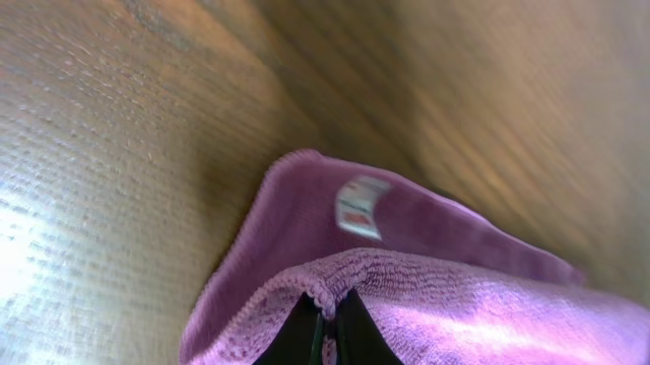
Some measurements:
Of the surface at (561, 264) and the surface at (80, 193), the lower depth value goes to the surface at (80, 193).
Relative to the camera, the surface at (52, 46) sits at a depth of 4in.
The surface at (564, 200) has a depth from the camera of 10in.
Looking at the surface at (54, 56) and the surface at (547, 195), what sits nearer the lens is the surface at (54, 56).
The distance between the camera and the surface at (35, 283) comes out to 5in.
